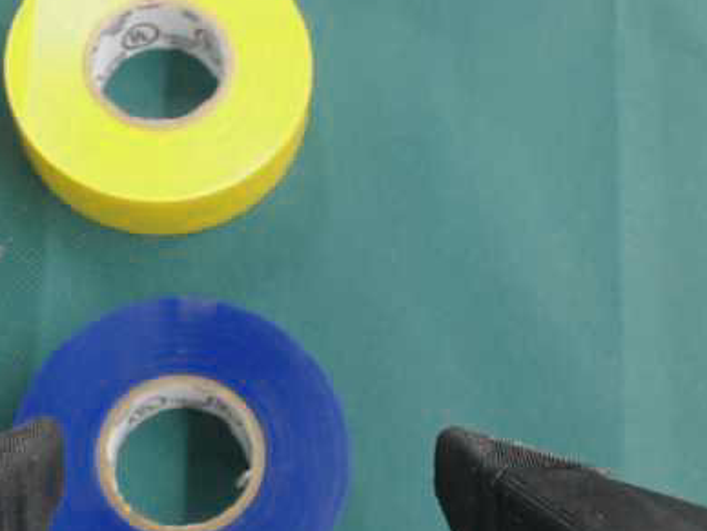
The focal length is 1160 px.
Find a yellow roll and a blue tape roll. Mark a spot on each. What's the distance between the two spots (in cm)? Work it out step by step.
Yellow roll: pixel (139, 176), depth ≈ 27.1 cm
Blue tape roll: pixel (159, 354), depth ≈ 26.0 cm
Gap in the image plane ≈ 4.2 cm
Depth gap = 27.1 - 26.0 = 1.1 cm
Straight-line distance = √(gap in the image plane² + depth gap²) = √(4.2² + 1.1²) = 4.3 cm
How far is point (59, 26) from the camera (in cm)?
28.1
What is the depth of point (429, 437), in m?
0.275
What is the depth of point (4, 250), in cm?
28.4
